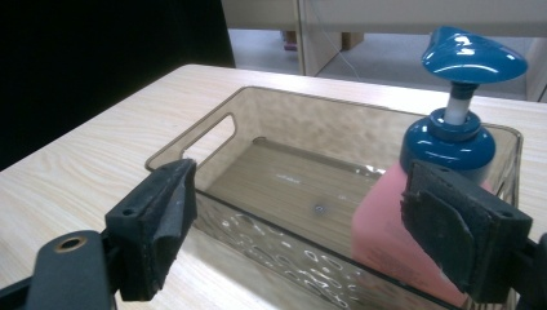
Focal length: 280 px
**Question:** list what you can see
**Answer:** A pink bottle with a blue pump top, a see-through brownish bin, a light wood-look table, and two black gripper fingers.

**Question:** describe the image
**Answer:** A black gripper is over a translucent bin on a light wood-look table, with a pink pump bottle standing at the bin's right end.

**Question:** How far does the camera sit from the pink soap bottle at pixel 387,226? Reply in plain English.
**Answer:** The camera is separated from the pink soap bottle at pixel 387,226 by 15.3 cm.

**Question:** Which would the camera see as farther away: the surface at 50,27 or the surface at 243,239? Reply in plain English.
**Answer:** When the surface at 50,27 and the surface at 243,239 are compared by camera distance, the farther is the surface at 50,27.

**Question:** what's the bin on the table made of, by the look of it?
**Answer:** Translucent brownish plastic

